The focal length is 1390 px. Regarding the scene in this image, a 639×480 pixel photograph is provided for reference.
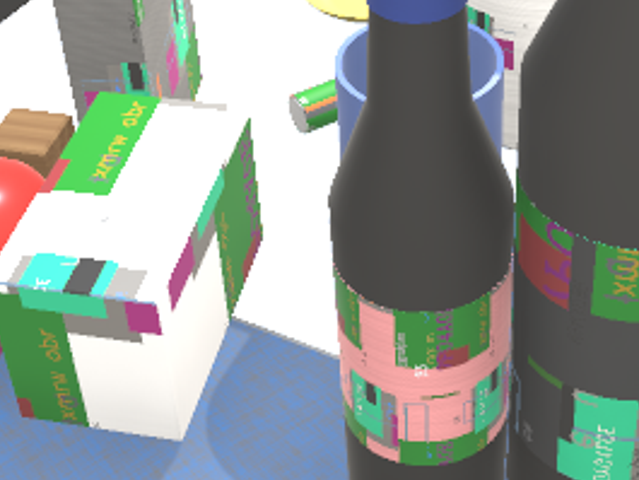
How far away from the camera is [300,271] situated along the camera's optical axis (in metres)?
0.620

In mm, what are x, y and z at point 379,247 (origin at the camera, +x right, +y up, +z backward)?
(19, -2, -427)

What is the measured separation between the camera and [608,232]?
40.3 centimetres

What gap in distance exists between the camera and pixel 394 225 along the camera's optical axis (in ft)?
1.383

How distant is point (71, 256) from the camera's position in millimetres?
523

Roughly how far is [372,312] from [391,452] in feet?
0.218

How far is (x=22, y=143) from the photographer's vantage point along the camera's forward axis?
25.57 inches

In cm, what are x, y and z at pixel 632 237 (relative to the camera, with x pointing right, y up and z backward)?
(9.1, 0.1, -40.1)

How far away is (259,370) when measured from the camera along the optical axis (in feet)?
1.910

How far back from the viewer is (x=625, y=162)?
38.4 centimetres

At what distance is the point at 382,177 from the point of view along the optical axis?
418 mm
